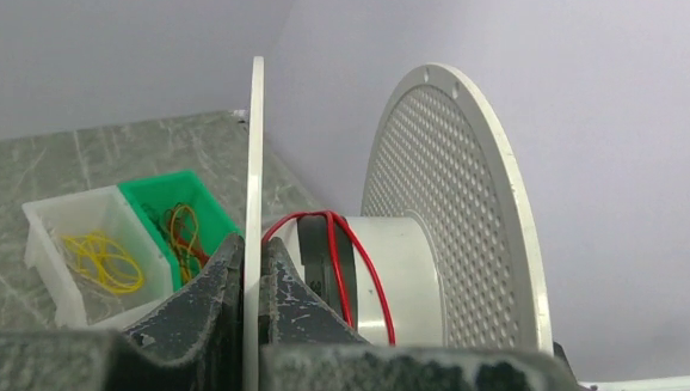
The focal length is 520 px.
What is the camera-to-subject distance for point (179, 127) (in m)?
0.92

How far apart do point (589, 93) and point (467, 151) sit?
2.083 ft

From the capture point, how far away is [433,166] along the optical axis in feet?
0.57

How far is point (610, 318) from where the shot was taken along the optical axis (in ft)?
2.50

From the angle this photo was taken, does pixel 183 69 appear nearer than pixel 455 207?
No

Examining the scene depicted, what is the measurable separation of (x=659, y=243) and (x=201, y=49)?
0.73m

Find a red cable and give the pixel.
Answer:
[375,278]

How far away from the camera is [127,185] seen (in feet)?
2.12

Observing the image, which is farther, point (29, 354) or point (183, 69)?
point (183, 69)

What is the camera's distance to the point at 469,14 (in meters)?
0.77

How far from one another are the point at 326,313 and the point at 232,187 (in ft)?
2.65

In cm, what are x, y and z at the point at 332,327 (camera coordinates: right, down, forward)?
(-0.2, 2.1, 8.5)

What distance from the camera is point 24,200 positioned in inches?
25.31

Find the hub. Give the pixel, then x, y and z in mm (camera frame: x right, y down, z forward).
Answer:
(408, 279), at (20, 27, 171)

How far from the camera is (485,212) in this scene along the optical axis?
14.3 centimetres

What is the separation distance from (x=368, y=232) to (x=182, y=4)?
71.1 centimetres

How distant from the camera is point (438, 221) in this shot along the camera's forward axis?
17.1cm

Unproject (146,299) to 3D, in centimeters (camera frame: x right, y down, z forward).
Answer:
(-24.2, 12.7, 60.4)

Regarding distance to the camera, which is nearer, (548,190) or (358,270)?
(358,270)
